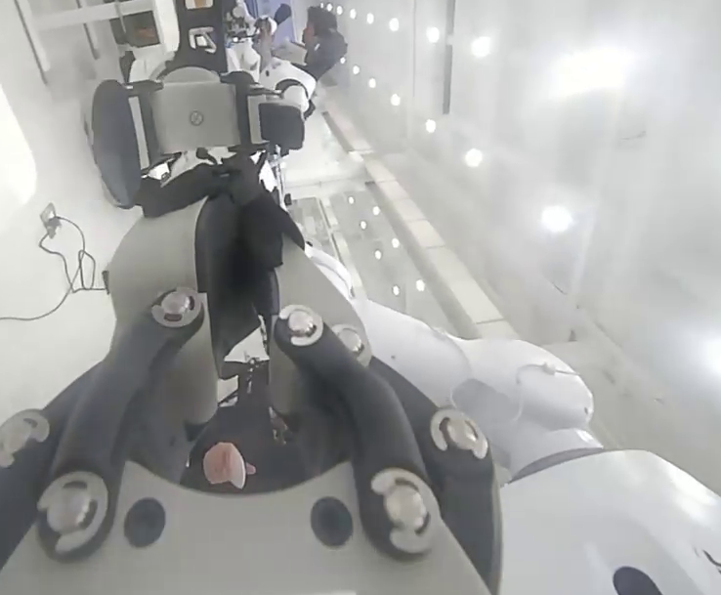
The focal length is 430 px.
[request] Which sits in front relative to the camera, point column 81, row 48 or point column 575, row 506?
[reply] Going with point column 575, row 506.
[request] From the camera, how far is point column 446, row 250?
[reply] The camera is 21.7 feet from point column 446, row 250.
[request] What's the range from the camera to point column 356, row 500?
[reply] I'd say 0.2 feet.
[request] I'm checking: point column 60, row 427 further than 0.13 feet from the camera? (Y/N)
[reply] Y
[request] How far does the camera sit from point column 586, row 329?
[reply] 17.9 feet from the camera.
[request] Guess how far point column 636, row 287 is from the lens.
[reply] It's roughly 16.1 feet from the lens.
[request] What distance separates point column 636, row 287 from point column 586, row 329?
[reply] ~2.4 feet
